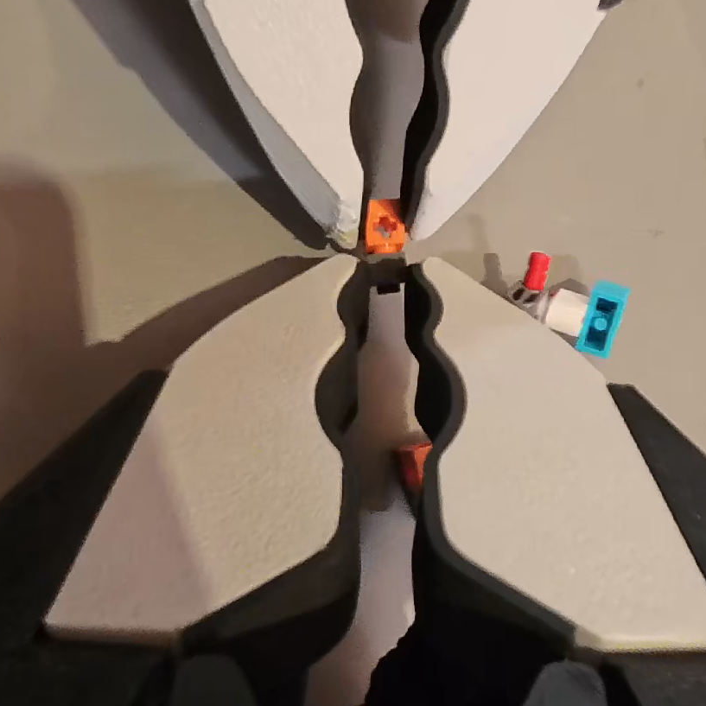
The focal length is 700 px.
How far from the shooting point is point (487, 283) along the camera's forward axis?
0.17m

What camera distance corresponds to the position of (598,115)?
183mm

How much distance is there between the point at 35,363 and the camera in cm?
13.6

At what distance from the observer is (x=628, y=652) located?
64 millimetres

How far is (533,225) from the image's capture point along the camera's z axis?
0.17 meters
